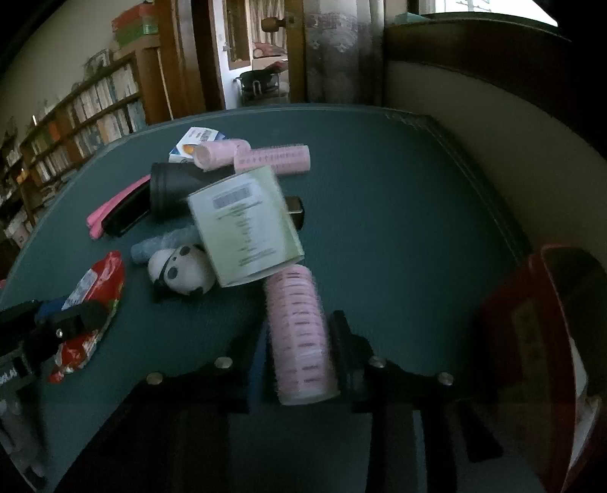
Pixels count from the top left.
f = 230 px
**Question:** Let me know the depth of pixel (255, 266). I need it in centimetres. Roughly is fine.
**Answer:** Depth: 12 centimeters.

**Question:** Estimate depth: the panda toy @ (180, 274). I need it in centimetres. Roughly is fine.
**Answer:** 13 centimeters from the camera.

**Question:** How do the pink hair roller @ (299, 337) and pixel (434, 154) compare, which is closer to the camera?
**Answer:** It looks like the pink hair roller @ (299, 337) is nearer.

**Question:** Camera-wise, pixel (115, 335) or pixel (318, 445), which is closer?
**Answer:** Pixel (318, 445) is in front.

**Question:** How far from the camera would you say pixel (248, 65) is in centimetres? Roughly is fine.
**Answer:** Pixel (248, 65) sits about 264 centimeters away.

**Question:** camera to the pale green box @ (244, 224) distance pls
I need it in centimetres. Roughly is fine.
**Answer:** Roughly 11 centimeters from the viewpoint.

